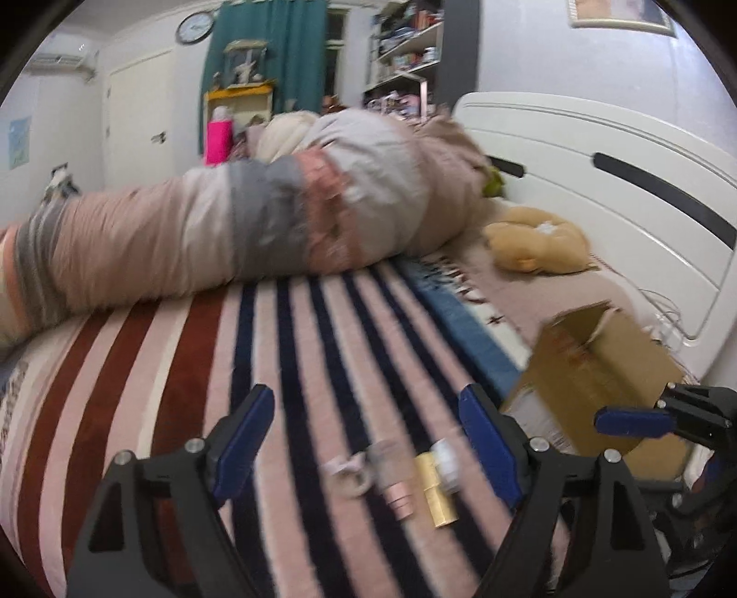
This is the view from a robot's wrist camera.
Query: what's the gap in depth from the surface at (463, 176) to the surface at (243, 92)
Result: around 117.8 cm
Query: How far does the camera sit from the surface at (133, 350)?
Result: around 35.7 cm
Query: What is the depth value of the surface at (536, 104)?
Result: around 70.1 cm
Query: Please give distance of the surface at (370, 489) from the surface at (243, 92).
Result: around 281.5 cm
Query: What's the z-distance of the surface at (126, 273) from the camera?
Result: around 37.7 cm
